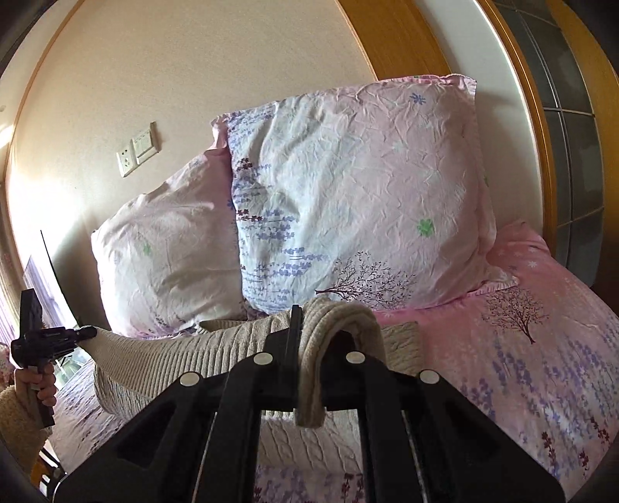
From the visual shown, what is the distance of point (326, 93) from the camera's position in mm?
315

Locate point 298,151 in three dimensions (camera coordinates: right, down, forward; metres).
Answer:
(-0.016, -0.150, 0.334)

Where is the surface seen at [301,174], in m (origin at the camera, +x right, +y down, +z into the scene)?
(-0.011, -0.112, 0.333)

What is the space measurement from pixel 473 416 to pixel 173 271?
1.509 ft

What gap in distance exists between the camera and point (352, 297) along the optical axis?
33.3cm

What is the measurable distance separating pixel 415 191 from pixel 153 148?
57.8 centimetres

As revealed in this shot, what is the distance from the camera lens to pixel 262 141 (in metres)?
0.36

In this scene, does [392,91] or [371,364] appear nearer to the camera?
[371,364]

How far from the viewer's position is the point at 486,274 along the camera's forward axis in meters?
0.31

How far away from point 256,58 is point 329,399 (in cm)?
54.8

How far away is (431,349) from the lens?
0.25 meters

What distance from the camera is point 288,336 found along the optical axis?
0.310ft

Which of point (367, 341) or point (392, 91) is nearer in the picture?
point (367, 341)

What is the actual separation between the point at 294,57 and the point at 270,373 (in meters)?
0.51

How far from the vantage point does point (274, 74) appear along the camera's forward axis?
373 mm

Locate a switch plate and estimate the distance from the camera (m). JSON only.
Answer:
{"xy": [137, 149], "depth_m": 0.459}

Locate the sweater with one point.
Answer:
[217,348]

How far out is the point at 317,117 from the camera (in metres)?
0.32
